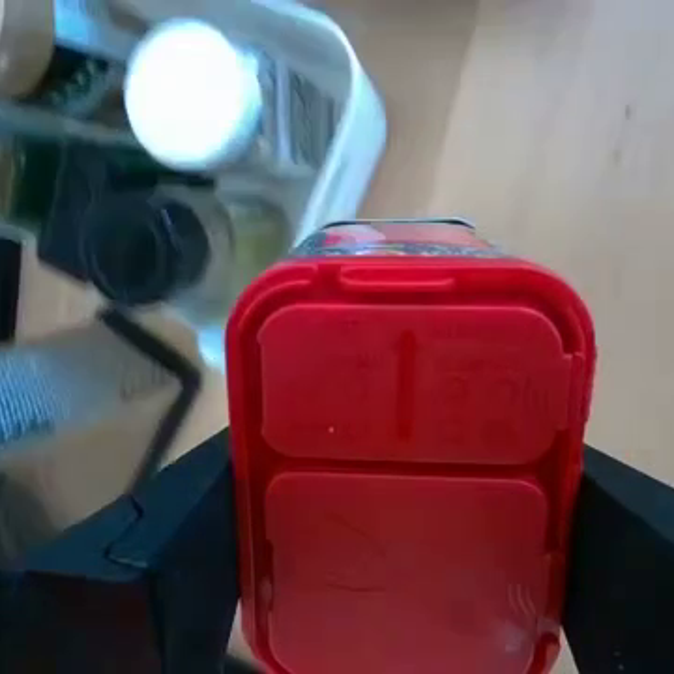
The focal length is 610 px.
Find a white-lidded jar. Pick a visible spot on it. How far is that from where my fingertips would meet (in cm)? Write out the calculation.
Where the fingertips would meet: at (387, 448), depth ~ 11.0 cm
White-lidded jar: at (223, 109), depth ~ 19.8 cm
Ahead = object depth - fingertip depth = 19.8 - 11.0 = 8.8 cm
Right of the fingertips ~ -4.5 cm
Down from the fingertips ~ -9.5 cm
Straight-line distance = sqrt(ahead**2 + right**2 + down**2) = sqrt(8.8**2 + (-4.5)**2 + (-9.5)**2) = 13.7 cm
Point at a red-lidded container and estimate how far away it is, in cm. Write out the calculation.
Pixel: (410, 349)
Opposite edges: (233, 447), (581, 447)
Size in pixels = 581 - 233 = 348 px
Physical size ~ 4.6 cm
Depth = focal length * physical size / size in pixels = 610 * 4.6 / 348 = 8.1 cm
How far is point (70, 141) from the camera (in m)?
0.254
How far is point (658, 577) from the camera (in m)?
0.066
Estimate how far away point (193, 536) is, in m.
0.069
